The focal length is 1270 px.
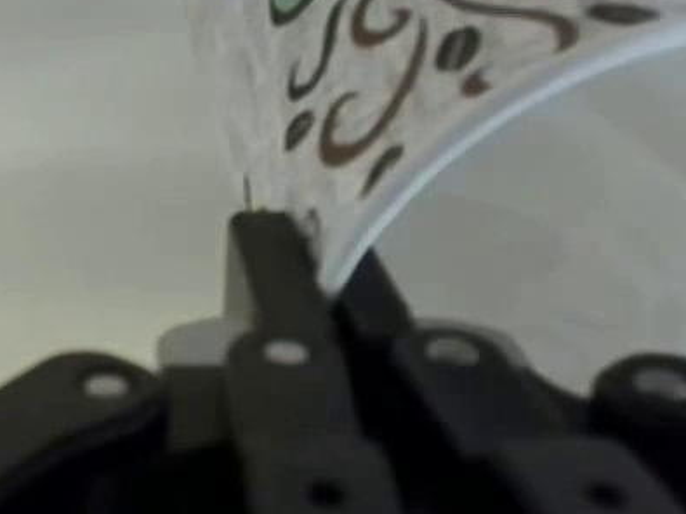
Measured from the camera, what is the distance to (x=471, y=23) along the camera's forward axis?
153 mm

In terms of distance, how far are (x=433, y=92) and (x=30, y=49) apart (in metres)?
0.17

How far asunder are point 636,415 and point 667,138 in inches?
3.00

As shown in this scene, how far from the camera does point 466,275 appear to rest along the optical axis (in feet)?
0.71

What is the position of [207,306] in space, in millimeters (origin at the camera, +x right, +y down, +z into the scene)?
(-45, 17, 426)

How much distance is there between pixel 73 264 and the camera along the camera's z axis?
38.1 centimetres

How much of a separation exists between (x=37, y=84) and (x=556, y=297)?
0.477 feet

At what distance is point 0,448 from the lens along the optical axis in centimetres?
10.8

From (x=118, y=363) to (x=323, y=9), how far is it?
0.07 meters

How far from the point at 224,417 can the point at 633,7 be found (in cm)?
6.5

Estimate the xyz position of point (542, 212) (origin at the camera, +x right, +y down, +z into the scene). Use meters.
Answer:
(0.030, -0.007, 0.210)

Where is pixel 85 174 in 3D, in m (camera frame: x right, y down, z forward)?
(-0.069, -0.022, 0.338)

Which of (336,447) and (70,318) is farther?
(70,318)

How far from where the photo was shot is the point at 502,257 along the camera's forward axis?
0.700 ft

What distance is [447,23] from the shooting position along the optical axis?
15.5 cm

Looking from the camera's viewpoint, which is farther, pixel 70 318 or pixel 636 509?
pixel 70 318

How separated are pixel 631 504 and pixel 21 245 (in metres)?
0.28

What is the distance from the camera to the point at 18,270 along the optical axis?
1.233ft

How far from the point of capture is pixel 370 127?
0.15 meters

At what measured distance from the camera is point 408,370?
0.432ft
